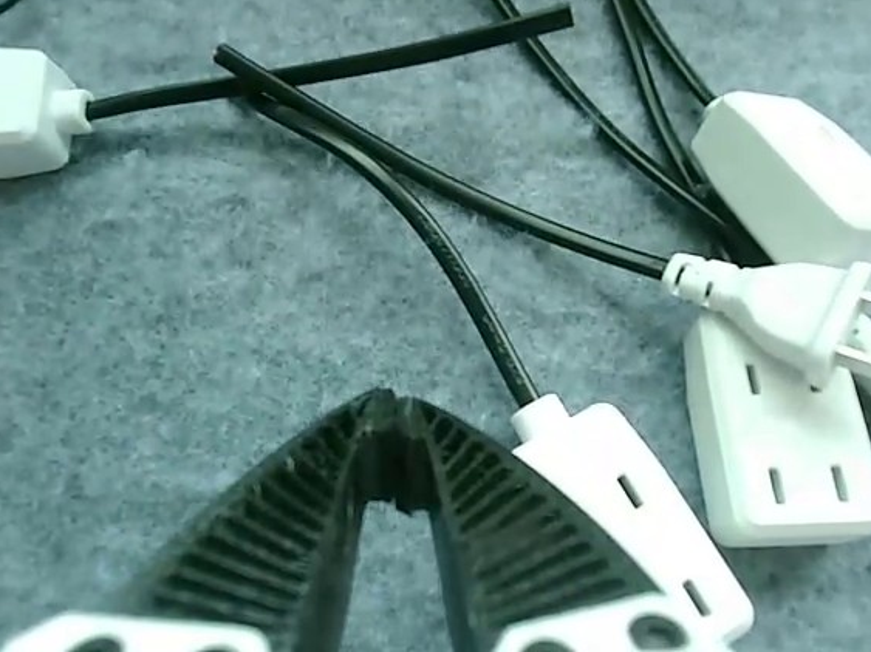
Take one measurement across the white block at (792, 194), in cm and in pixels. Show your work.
True size ≈ 3.3 cm
Edge pixels: (752, 236), (850, 137)
Apparent size = √((850 − 752)² + (236 − 137)²) = 139 px
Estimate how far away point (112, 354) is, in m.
0.172
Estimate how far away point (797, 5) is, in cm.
20.5
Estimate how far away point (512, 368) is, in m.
0.158
